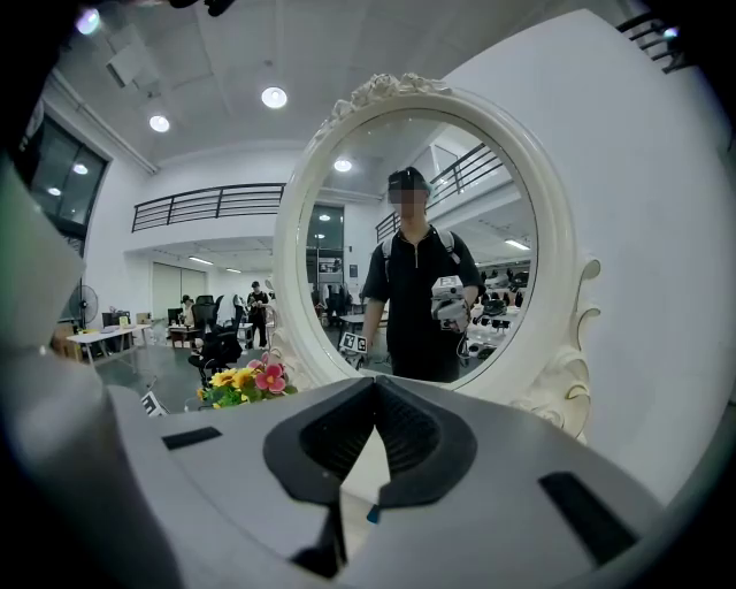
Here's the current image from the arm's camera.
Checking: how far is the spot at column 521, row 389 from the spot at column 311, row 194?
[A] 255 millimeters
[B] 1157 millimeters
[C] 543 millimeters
C
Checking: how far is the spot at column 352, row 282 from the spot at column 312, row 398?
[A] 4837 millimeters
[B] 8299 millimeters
A
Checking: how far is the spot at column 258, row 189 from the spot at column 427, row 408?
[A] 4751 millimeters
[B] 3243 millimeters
A
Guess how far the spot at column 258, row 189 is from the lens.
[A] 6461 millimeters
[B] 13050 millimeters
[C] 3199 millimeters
C
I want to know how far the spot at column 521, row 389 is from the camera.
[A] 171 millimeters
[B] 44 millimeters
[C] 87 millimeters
A
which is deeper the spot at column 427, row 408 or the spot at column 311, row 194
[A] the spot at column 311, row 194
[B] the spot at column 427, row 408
A
